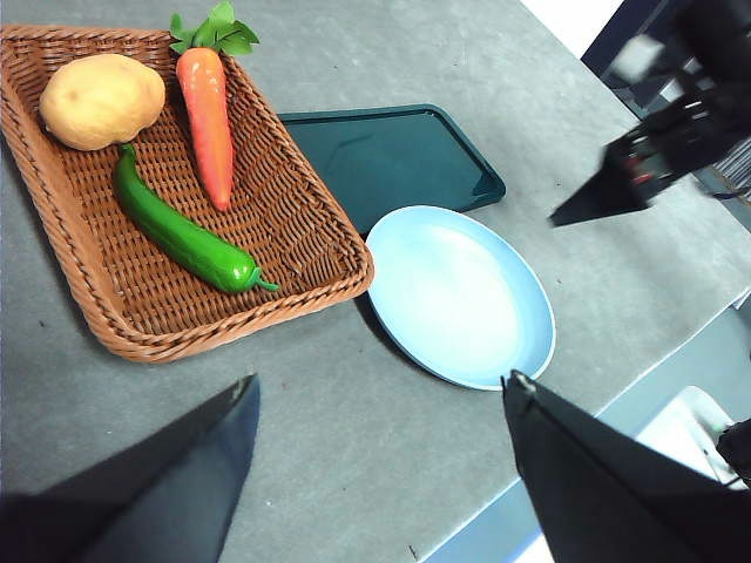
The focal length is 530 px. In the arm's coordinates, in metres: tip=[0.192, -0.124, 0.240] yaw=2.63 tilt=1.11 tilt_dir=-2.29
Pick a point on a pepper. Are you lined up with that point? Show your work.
Pepper: pixel (182, 235)
Where the gripper would land if it went straight down: below the picture
Gap right in the picture ≈ -0.075 m
Gap up in the picture ≈ 0.201 m
Picture right, in the arm's axes = (cos(yaw), sin(yaw)) = (cos(2.63), sin(2.63)) = (-0.872, 0.490)
Picture up, in the arm's axes = (-sin(yaw), cos(yaw)) = (-0.490, -0.872)
Move = gap right · picture right + gap up · picture up = -0.075 · (-0.872, 0.490) + 0.201 · (-0.490, -0.872) = (-0.033, -0.212) m
Target = tip + move = (0.192, -0.124) + (-0.033, -0.212) = (0.159, -0.336) m
Distance to move = √((-0.033)² + (-0.212)²) = 0.215 m
Lined up (within 0.02 m)? 0.215 ≥ 0.02, so no
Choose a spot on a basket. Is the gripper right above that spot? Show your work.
Basket: pixel (103, 314)
Where the gripper would land if it went straight down: below the picture
Gap right in the picture ≈ -0.098 m
Gap up in the picture ≈ 0.111 m
Picture right, in the arm's axes = (cos(yaw), sin(yaw)) = (cos(2.63), sin(2.63)) = (-0.872, 0.490)
Picture up, in the arm's axes = (-sin(yaw), cos(yaw)) = (-0.490, -0.872)
Move = gap right · picture right + gap up · picture up = -0.098 · (-0.872, 0.490) + 0.111 · (-0.490, -0.872) = (0.031, -0.145) m
Target = tip + move = (0.192, -0.124) + (0.031, -0.145) = (0.223, -0.269) m
Distance to move = √(0.031² + (-0.145)²) = 0.148 m
Lined up (within 0.02 m)? 0.148 ≥ 0.02, so no
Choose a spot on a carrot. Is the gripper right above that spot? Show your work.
Carrot: pixel (208, 112)
Where the gripper would land if it went straight down: below the picture
Gap right in the picture ≈ -0.085 m
Gap up in the picture ≈ 0.321 m
Picture right, in the arm's axes = (cos(yaw), sin(yaw)) = (cos(2.63), sin(2.63)) = (-0.872, 0.490)
Picture up, in the arm's axes = (-sin(yaw), cos(yaw)) = (-0.490, -0.872)
Move = gap right · picture right + gap up · picture up = -0.085 · (-0.872, 0.490) + 0.321 · (-0.490, -0.872) = (-0.083, -0.322) m
Target = tip + move = (0.192, -0.124) + (-0.083, -0.322) = (0.109, -0.446) m
Distance to move = √((-0.083)² + (-0.322)²) = 0.333 m
Lined up (within 0.02 m)? 0.333 ≥ 0.02, so no
